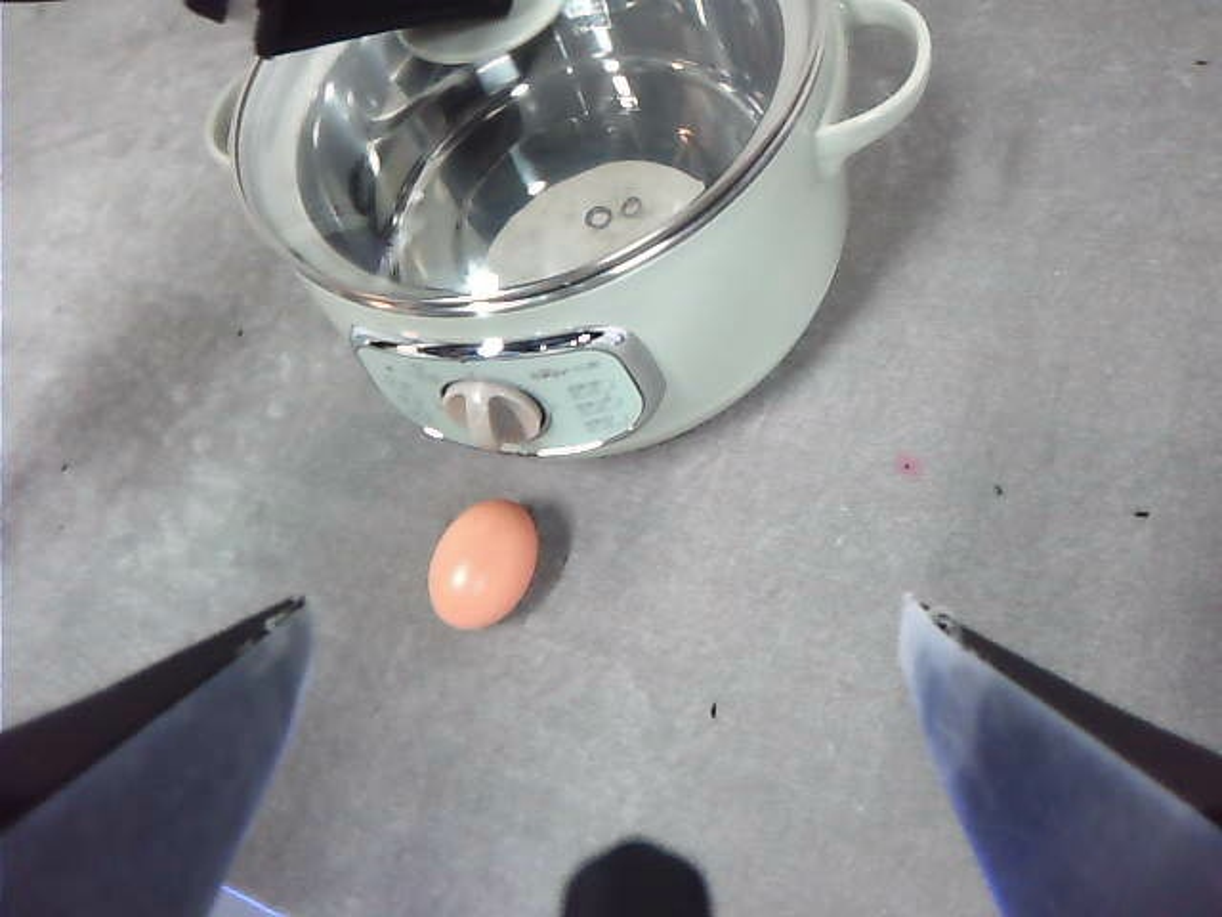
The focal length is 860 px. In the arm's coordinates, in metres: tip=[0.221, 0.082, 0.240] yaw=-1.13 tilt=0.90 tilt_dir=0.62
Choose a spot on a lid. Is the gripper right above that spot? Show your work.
Lid: pixel (489, 182)
Where the gripper would land: (751, 813)
Gap right in the picture ≈ -0.113 m
Gap up in the picture ≈ 0.302 m
Picture right, in the arm's axes = (cos(yaw), sin(yaw)) = (cos(-1.13), sin(-1.13)) = (0.427, -0.904)
Picture up, in the arm's axes = (-sin(yaw), cos(yaw)) = (0.904, 0.427)
Move = gap right * picture right + gap up * picture up = -0.113 * (0.427, -0.904) + 0.302 * (0.904, 0.427) = (0.225, 0.231) m
Goal = tip + move = (0.221, 0.082) + (0.225, 0.231) = (0.446, 0.313) m
Length of the move = sqrt(0.225^2 + 0.231^2) = 0.322 m
Lined up (within 0.02 m)? 0.322 >= 0.02, so no
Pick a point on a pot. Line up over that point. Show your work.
Pot: pixel (562, 218)
Where the gripper would land: (751, 813)
Gap right in the picture ≈ -0.078 m
Gap up in the picture ≈ 0.285 m
Picture right, in the arm's axes = (cos(yaw), sin(yaw)) = (cos(-1.13), sin(-1.13)) = (0.427, -0.904)
Picture up, in the arm's axes = (-sin(yaw), cos(yaw)) = (0.904, 0.427)
Move = gap right * picture right + gap up * picture up = -0.078 * (0.427, -0.904) + 0.285 * (0.904, 0.427) = (0.224, 0.192) m
Goal = tip + move = (0.221, 0.082) + (0.224, 0.192) = (0.445, 0.274) m
Length of the move = sqrt(0.224^2 + 0.192^2) = 0.295 m
Already lined up (within 0.02 m)? 0.295 >= 0.02, so no
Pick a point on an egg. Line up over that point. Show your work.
Egg: pixel (482, 568)
Where the gripper would land: (751, 813)
Gap right in the picture ≈ -0.103 m
Gap up in the picture ≈ 0.092 m
Picture right, in the arm's axes = (cos(yaw), sin(yaw)) = (cos(-1.13), sin(-1.13)) = (0.427, -0.904)
Picture up, in the arm's axes = (-sin(yaw), cos(yaw)) = (0.904, 0.427)
Move = gap right * picture right + gap up * picture up = -0.103 * (0.427, -0.904) + 0.092 * (0.904, 0.427) = (0.039, 0.132) m
Goal = tip + move = (0.221, 0.082) + (0.039, 0.132) = (0.260, 0.214) m
Length of the move = sqrt(0.039^2 + 0.132^2) = 0.138 m
Already lined up (within 0.02 m)? 0.138 >= 0.02, so no
